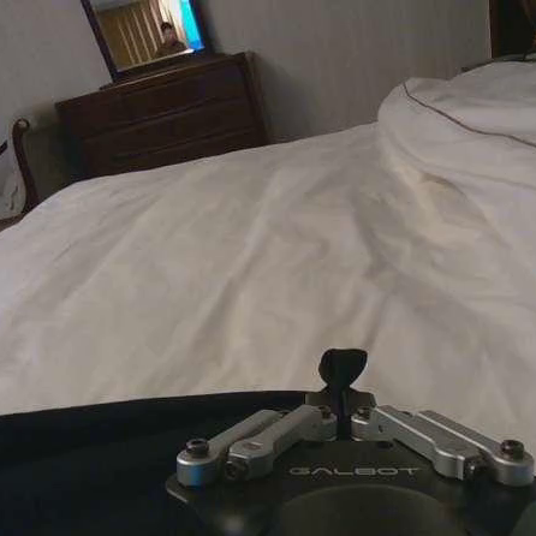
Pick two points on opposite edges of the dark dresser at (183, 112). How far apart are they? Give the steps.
Physical span: about 114.8 cm
Opposite edges: (69, 137), (257, 96)
Apparent span = sqrt((257 - 69)^2 + (137 - 96)^2) = 192 px
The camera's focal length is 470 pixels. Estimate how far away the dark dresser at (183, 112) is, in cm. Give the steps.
Distance = focal length * physical span / apparent span = 470 * 114.8 / 192 = 281.0 cm
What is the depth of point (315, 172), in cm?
94.3
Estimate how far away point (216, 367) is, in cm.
47.9
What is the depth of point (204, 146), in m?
2.828
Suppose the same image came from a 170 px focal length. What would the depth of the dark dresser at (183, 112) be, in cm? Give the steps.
Distance = focal length * physical span / apparent span = 170 * 114.8 / 192 = 101.6 cm
